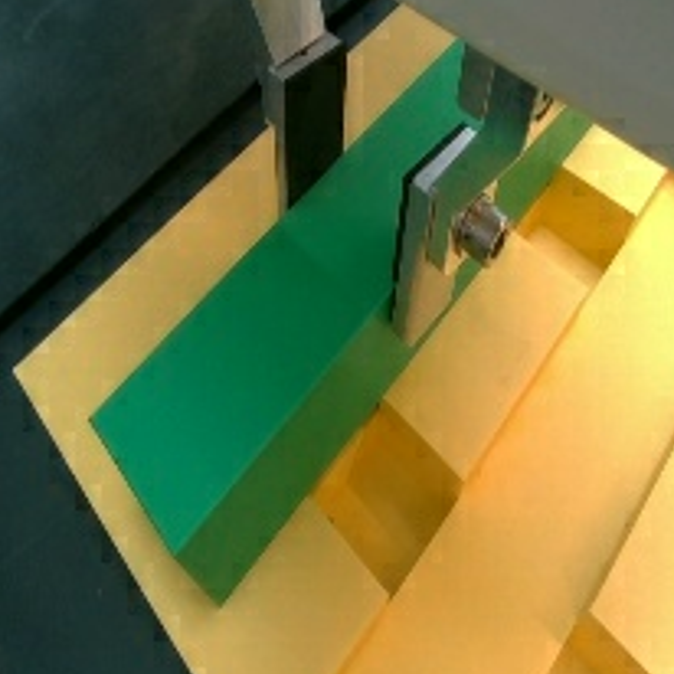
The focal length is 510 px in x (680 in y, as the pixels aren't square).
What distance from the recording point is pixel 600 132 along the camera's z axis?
204 millimetres

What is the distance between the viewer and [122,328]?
17.8cm

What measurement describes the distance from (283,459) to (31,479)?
15.1 centimetres

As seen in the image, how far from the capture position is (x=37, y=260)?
0.252 m

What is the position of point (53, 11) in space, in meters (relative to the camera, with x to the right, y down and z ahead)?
(-0.140, -0.121, 0.252)

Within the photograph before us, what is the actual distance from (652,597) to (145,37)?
0.289m

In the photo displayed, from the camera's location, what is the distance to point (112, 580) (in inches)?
7.64

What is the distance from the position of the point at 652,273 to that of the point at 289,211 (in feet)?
0.435

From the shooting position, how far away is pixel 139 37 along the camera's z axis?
0.272m

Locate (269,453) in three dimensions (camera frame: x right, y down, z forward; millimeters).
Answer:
(-15, 20, 117)

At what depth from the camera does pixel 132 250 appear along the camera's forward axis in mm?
267

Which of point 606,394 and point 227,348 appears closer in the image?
point 227,348

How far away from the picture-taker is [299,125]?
0.138 metres

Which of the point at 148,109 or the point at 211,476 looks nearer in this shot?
the point at 211,476

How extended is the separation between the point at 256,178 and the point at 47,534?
13.8 centimetres

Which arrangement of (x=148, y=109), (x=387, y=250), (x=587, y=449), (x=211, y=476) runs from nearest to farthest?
(x=211, y=476) → (x=387, y=250) → (x=587, y=449) → (x=148, y=109)

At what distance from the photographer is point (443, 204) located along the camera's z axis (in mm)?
108

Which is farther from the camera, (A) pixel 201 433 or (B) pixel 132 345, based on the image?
(B) pixel 132 345

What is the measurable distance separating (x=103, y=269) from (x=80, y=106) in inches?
2.49

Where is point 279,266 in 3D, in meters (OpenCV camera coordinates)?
(-0.015, -0.014, 0.135)

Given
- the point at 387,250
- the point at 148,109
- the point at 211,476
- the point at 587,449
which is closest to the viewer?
the point at 211,476

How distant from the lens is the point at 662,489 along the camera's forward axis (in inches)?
5.64

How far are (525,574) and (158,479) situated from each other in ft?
0.335
